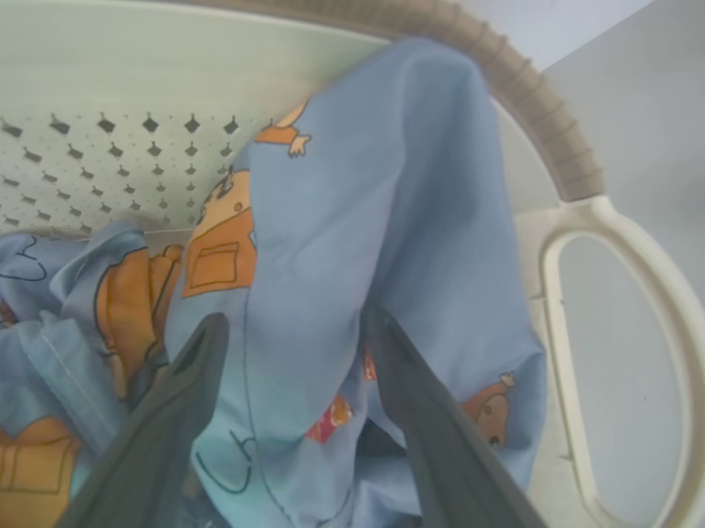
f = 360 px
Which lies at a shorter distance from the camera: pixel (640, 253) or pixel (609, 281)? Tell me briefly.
That's pixel (640, 253).
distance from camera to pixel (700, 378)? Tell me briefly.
4.0 inches.
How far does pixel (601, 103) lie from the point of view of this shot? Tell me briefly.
It's about 16.6 inches away.
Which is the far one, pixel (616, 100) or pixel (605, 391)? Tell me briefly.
Probably pixel (616, 100).
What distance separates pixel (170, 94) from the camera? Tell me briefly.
3.9 inches.
